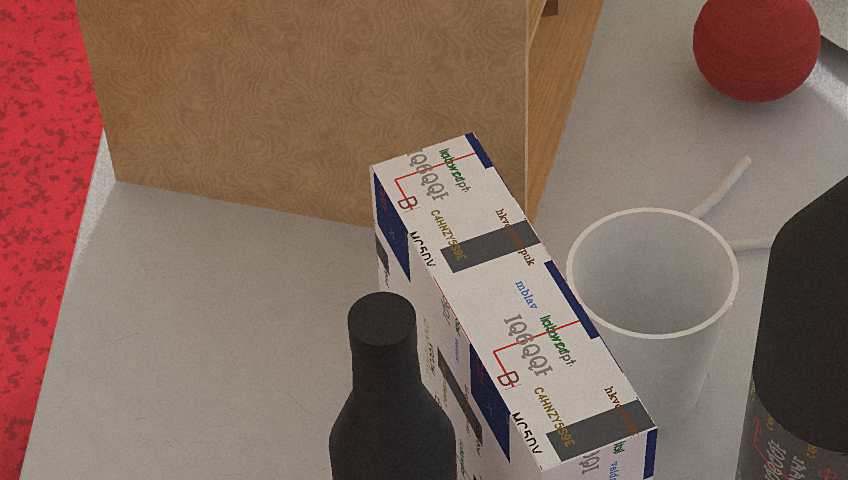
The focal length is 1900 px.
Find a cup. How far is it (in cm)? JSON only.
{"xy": [656, 295], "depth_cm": 107.6}
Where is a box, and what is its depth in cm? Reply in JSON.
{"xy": [501, 327], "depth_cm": 91.6}
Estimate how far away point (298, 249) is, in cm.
116.2
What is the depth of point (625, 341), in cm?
98.8
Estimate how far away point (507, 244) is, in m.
0.95
